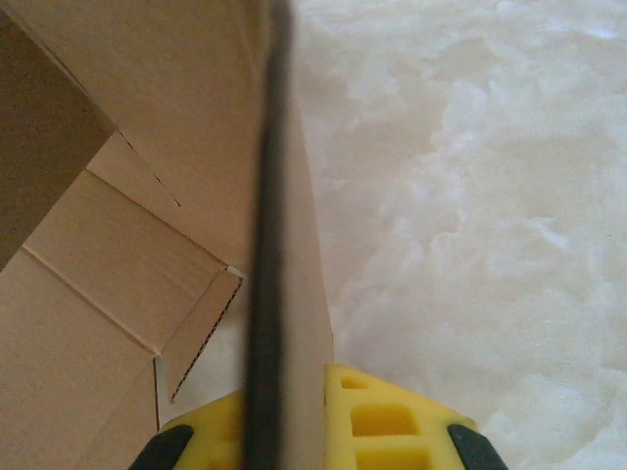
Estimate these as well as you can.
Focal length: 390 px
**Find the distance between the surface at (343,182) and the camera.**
19.1 cm.

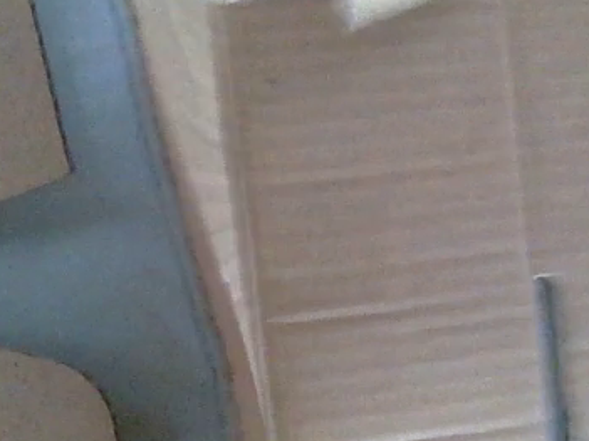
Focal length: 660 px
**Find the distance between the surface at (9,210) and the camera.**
10.6 cm.

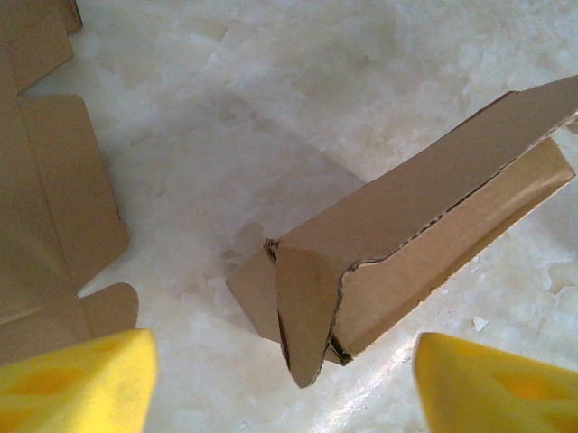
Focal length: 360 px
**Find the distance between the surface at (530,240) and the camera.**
34.7 cm.

